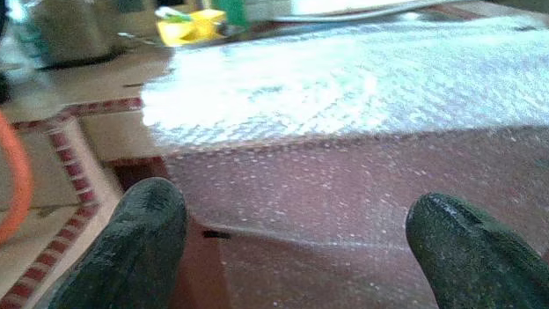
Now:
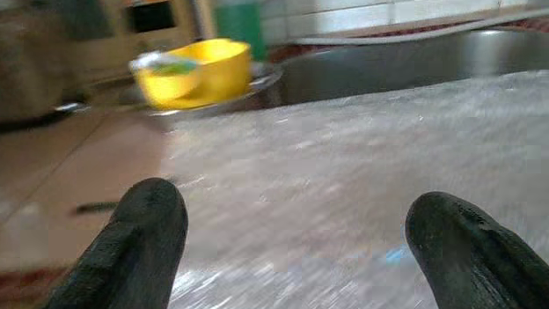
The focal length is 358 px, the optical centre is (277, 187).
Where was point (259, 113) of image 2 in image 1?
[226, 47]
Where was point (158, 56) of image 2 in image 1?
[168, 10]
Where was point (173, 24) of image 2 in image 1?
[183, 2]
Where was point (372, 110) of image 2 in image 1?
[283, 42]
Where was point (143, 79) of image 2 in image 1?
[160, 25]
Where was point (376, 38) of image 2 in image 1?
[333, 17]
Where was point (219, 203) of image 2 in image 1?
[193, 73]
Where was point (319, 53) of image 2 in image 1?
[290, 28]
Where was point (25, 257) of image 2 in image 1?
[102, 99]
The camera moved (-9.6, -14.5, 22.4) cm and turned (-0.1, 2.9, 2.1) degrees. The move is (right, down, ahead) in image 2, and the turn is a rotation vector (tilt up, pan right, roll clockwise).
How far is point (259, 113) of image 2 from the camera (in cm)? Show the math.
Match in image 1: (226, 47)
Lens distortion: small
Without the rotation = (226, 47) rotated by (0.1, -2.9, -2.1) degrees = (202, 47)
Parallax in y = 47 - 113 = -66 px
Pixels from centre = 47 - 187 = -140 px
Depth = (focal length * move down - pixels from centre * move ahead) / parallax = (358 * (-14.5) - (-140) * 22.4) / (-66) = (-5191 - (-3136)) / (-66) = -2055 / (-66) = 31.1 cm
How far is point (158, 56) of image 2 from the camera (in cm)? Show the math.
Match in image 1: (168, 10)
Lens distortion: small
Without the rotation = (168, 10) rotated by (0.1, -2.9, -2.1) degrees = (141, 11)
Parallax in y = 11 - 56 = -45 px
Pixels from centre = 11 - 187 = -176 px
Depth = (focal length * move down - pixels from centre * move ahead) / parallax = (358 * (-14.5) - (-176) * 22.4) / (-45) = (-5191 - (-3942.4)) / (-45) = -1248.6 / (-45) = 27.7 cm
